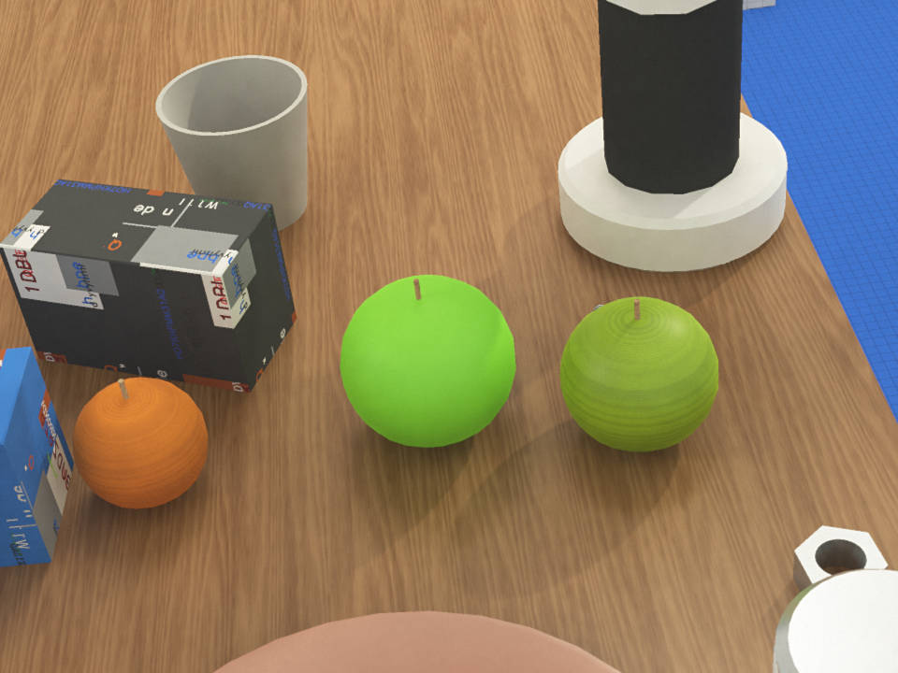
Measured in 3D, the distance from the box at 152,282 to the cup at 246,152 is 11.8 centimetres.
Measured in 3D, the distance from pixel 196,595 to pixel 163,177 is 34.2 centimetres.
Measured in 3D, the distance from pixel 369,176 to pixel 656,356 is 29.7 centimetres.
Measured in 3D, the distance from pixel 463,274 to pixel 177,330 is 16.1 centimetres.
